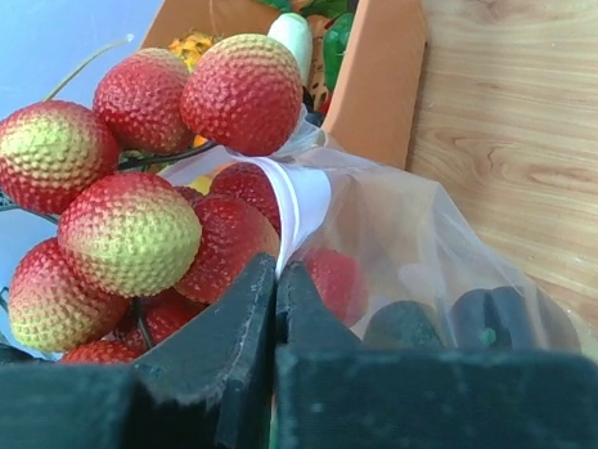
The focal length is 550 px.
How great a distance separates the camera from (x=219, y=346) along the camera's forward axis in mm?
86

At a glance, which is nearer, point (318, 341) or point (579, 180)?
point (318, 341)

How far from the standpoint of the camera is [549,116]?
1.566ft

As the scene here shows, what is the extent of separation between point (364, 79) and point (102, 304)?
0.965 ft

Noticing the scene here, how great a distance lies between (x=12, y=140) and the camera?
0.158 m

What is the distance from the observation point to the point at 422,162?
20.61 inches

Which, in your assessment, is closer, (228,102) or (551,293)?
(228,102)

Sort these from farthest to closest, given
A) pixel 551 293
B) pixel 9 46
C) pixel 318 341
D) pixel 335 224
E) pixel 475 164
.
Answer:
pixel 9 46 → pixel 475 164 → pixel 551 293 → pixel 335 224 → pixel 318 341

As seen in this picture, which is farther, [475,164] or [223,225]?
[475,164]

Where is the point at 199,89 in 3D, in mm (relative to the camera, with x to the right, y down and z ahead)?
(-29, -40, 162)

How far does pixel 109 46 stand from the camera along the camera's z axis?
2.432 feet

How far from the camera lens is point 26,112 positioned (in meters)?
0.163

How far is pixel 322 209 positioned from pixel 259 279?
0.113ft

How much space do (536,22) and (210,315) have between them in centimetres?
55.1

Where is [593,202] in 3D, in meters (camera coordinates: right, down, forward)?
(0.226, -0.017, 0.420)

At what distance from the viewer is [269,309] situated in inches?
4.25

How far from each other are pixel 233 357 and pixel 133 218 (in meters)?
0.076

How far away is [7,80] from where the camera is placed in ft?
2.335

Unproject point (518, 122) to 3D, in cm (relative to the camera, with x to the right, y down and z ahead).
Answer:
(19.8, -9.1, 49.0)

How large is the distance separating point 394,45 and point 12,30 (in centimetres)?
51.7

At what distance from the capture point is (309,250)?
0.145 meters

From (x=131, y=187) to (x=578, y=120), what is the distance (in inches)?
16.80

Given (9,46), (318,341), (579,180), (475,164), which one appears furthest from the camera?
(9,46)
